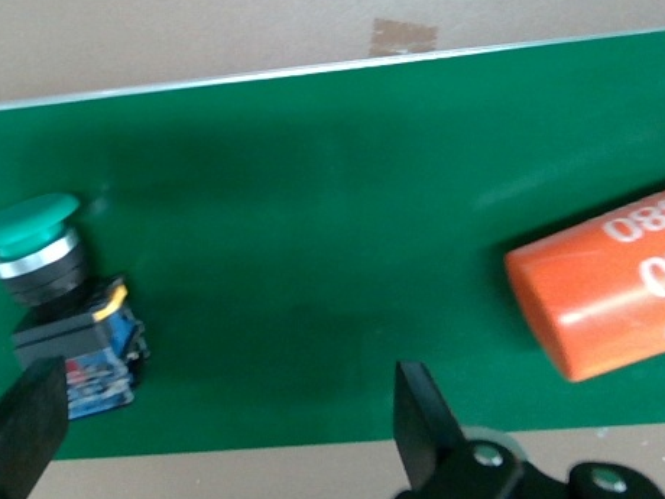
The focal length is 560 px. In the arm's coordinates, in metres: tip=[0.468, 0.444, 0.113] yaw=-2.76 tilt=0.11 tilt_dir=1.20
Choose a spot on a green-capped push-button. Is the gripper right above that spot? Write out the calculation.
Green-capped push-button: at (19, 230)
Spot straight below the gripper: (251, 305)
Error right in the picture ≈ -0.079 m
Error up in the picture ≈ 0.034 m
Picture right, in the arm's axes = (cos(yaw), sin(yaw)) = (cos(-2.76), sin(-2.76)) = (-0.928, -0.372)
Picture up, in the arm's axes = (-sin(yaw), cos(yaw)) = (0.372, -0.928)
Move = error right × picture right + error up × picture up = -0.079 × (-0.928, -0.372) + 0.034 × (0.372, -0.928) = (0.086, -0.002) m
New position = tip + move = (0.468, 0.444) + (0.086, -0.002) = (0.554, 0.442) m
Length of the move = √(0.086² + (-0.002)²) = 0.086 m
Lined up (within 0.02 m)? 0.086 ≥ 0.02, so no
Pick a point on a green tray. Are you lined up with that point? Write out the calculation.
Green tray: at (308, 226)
Spot straight below the gripper: (251, 305)
Error right in the picture ≈ 0.021 m
Error up in the picture ≈ 0.031 m
Picture right, in the arm's axes = (cos(yaw), sin(yaw)) = (cos(-2.76), sin(-2.76)) = (-0.928, -0.372)
Picture up, in the arm's axes = (-sin(yaw), cos(yaw)) = (0.372, -0.928)
Move = error right × picture right + error up × picture up = 0.021 × (-0.928, -0.372) + 0.031 × (0.372, -0.928) = (-0.008, -0.037) m
New position = tip + move = (0.468, 0.444) + (-0.008, -0.037) = (0.460, 0.407) m
Length of the move = √((-0.008)² + (-0.037)²) = 0.038 m
Lined up (within 0.02 m)? 0.038 ≥ 0.02, so no
